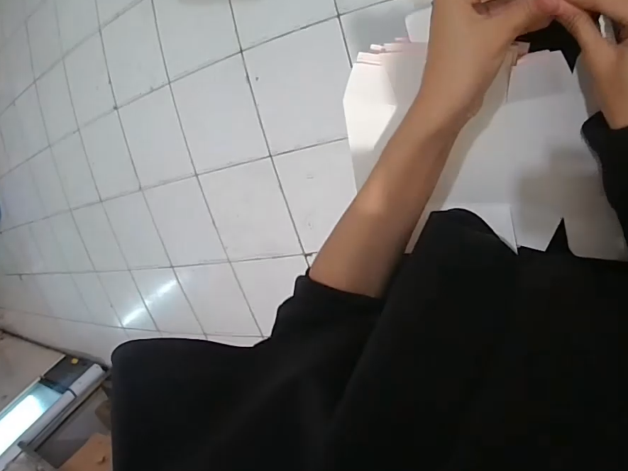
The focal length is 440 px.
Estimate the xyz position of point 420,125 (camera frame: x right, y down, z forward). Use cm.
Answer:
(6.3, -6.6, 25.1)

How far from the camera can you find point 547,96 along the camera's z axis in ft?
0.894

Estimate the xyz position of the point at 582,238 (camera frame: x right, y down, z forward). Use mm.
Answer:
(222, 8, 314)

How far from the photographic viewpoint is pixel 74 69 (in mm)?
1443

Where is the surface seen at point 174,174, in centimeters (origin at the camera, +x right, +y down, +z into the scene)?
(-47.3, -18.6, 139.6)

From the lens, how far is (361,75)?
1.091 feet

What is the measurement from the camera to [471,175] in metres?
0.339

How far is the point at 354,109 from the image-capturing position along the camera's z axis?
0.348 m

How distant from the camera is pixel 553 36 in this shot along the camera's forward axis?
244 mm

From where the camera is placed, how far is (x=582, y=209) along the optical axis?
30.4cm

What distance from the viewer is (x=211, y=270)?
1.485 metres

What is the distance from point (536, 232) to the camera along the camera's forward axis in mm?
334
